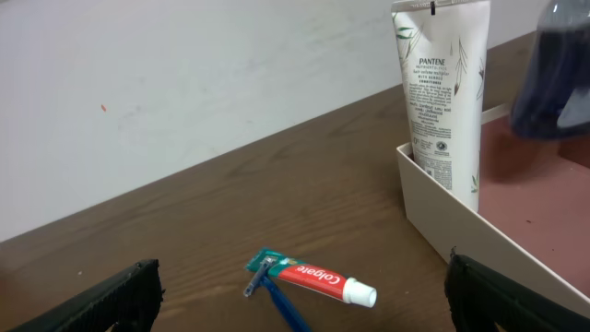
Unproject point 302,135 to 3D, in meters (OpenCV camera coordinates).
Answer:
(0.011, -0.061, 0.582)

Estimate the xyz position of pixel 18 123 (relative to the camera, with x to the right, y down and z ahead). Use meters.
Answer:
(-0.485, -0.076, 0.516)

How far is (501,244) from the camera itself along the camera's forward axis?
0.174 meters

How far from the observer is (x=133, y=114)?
0.553m

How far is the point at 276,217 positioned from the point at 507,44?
653 mm

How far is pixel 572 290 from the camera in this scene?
0.138m

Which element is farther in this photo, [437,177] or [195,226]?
[195,226]

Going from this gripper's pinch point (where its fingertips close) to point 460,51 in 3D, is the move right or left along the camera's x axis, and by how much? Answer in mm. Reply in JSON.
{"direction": "right", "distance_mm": 109}

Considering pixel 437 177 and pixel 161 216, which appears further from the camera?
pixel 161 216

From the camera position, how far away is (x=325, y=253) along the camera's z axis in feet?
1.059

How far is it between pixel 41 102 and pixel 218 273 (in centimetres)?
45.3

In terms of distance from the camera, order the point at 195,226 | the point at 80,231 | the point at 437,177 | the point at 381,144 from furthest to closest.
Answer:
the point at 80,231 → the point at 381,144 → the point at 195,226 → the point at 437,177

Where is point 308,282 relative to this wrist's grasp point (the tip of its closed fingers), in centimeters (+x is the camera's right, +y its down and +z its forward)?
(1.1, 7.4, 18.2)

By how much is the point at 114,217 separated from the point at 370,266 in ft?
1.538

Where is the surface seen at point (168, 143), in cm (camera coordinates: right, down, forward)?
(-25.5, -4.6, 59.1)

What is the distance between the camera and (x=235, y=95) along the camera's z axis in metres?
0.582

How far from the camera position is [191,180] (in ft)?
1.861

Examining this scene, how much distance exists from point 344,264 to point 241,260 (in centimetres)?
12.4

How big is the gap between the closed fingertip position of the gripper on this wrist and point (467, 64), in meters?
0.185

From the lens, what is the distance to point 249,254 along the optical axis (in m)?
0.356

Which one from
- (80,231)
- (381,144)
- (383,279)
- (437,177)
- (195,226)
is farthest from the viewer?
(80,231)

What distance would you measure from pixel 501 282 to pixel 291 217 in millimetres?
323

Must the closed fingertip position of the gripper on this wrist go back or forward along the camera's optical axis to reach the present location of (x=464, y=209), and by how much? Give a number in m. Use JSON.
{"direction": "forward", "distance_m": 0.105}

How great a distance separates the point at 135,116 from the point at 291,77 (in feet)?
0.997

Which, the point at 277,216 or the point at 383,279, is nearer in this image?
the point at 383,279

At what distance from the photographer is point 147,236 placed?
1.482ft

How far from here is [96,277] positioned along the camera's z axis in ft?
1.329
